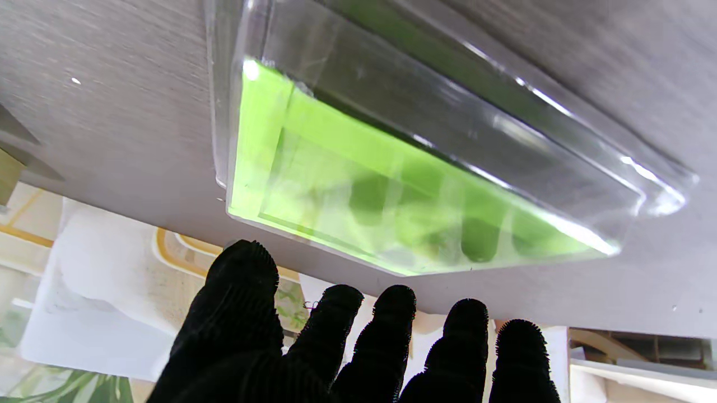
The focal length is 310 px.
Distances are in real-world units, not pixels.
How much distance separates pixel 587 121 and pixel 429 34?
51 millimetres

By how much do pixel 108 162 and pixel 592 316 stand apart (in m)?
0.482

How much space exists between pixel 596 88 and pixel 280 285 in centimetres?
52.9

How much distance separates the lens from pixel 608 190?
110 mm

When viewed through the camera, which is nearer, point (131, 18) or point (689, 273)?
point (131, 18)

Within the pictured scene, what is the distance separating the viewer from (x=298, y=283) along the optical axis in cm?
55.9

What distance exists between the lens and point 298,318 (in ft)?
1.773

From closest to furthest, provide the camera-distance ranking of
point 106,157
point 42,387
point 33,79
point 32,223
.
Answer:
1. point 33,79
2. point 106,157
3. point 42,387
4. point 32,223

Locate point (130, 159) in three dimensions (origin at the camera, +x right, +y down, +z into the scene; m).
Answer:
(-0.157, -0.039, 0.218)

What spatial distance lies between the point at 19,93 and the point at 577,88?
0.254m

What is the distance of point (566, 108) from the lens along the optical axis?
0.080m

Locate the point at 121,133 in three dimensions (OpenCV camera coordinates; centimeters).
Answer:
(-13.3, -4.7, 17.7)

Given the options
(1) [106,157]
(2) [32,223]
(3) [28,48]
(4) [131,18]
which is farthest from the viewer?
(2) [32,223]

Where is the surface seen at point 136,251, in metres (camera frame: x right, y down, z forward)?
(-0.327, 0.057, 0.466)

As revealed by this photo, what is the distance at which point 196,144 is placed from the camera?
167 mm

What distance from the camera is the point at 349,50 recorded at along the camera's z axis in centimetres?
7.5

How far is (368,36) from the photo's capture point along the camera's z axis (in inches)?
2.93

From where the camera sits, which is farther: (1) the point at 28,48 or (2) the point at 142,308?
(2) the point at 142,308

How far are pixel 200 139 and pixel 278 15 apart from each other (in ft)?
0.340

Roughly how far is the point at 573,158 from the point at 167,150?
204mm

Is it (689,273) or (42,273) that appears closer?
(689,273)

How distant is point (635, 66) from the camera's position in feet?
0.218

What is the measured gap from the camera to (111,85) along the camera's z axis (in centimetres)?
13.1
